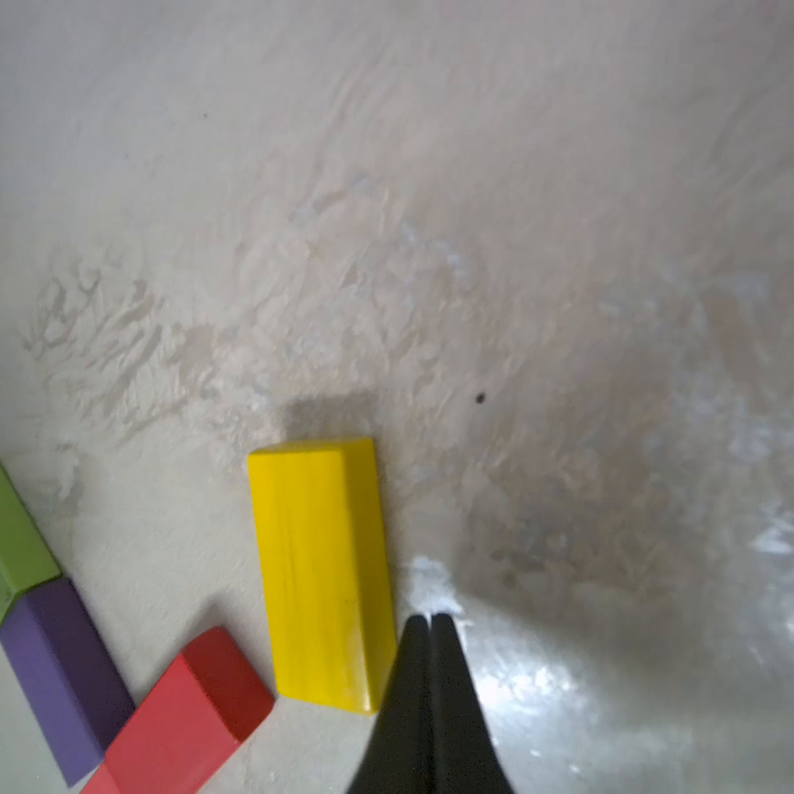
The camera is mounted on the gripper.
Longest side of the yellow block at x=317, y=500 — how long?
6 cm.

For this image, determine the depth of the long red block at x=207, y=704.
13 cm.

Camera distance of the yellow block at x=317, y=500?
11 cm.

